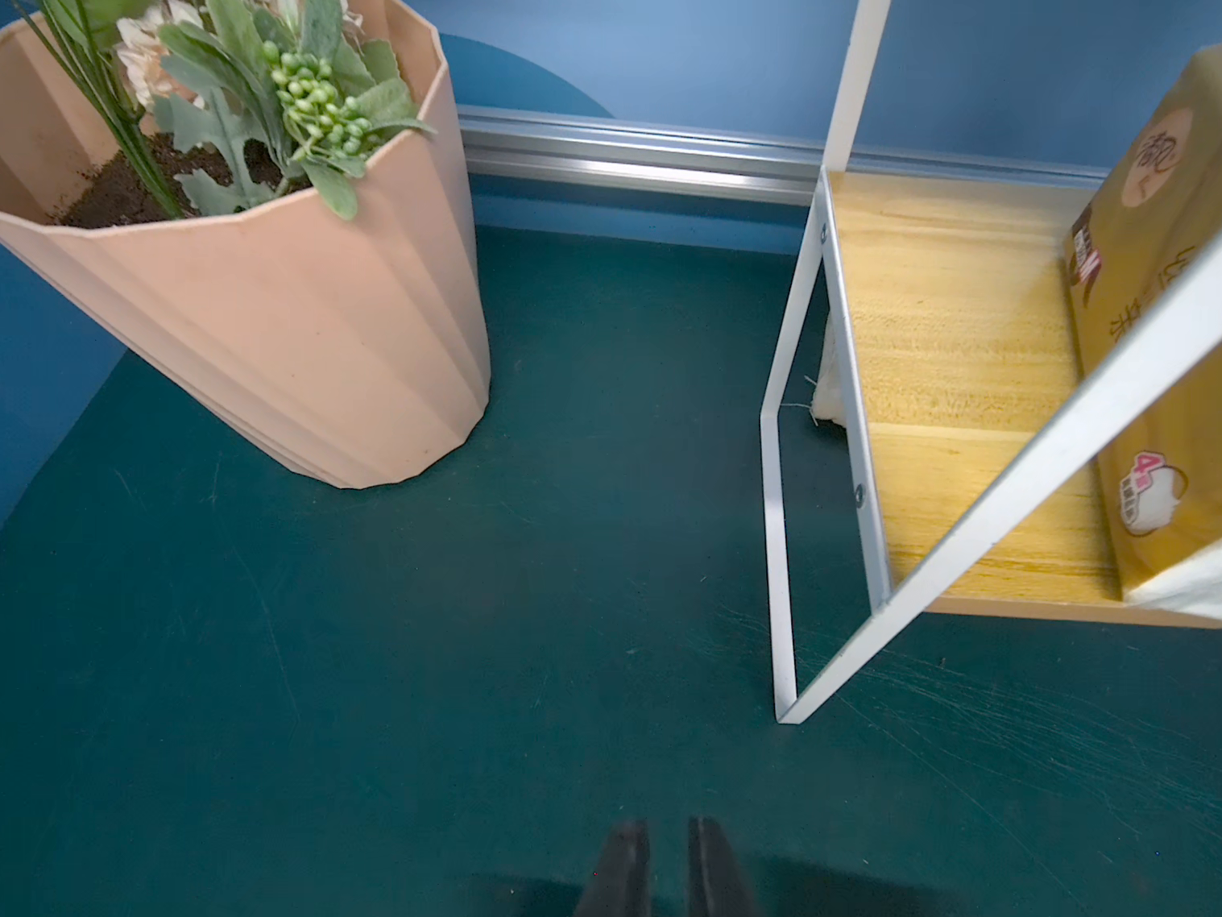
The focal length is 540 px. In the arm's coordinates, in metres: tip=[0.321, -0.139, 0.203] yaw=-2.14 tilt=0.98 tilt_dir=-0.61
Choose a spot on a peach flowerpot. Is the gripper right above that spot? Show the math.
Peach flowerpot: at (307, 317)
Spot straight below the gripper: (644, 827)
Gap right in the picture ≈ -0.145 m
Gap up in the picture ≈ 0.171 m
Picture right, in the arm's axes = (cos(yaw), sin(yaw)) = (cos(-2.14), sin(-2.14)) = (-0.539, -0.842)
Picture up, in the arm's axes = (-sin(yaw), cos(yaw)) = (0.842, -0.539)
Move = gap right · picture right + gap up · picture up = -0.145 · (-0.539, -0.842) + 0.171 · (0.842, -0.539) = (0.222, 0.030) m
Goal = tip + move = (0.321, -0.139) + (0.222, 0.030) = (0.543, -0.109) m
Length of the move = √(0.222² + 0.030²) = 0.224 m
Lined up (within 0.02 m)? 0.224 ≥ 0.02, so no
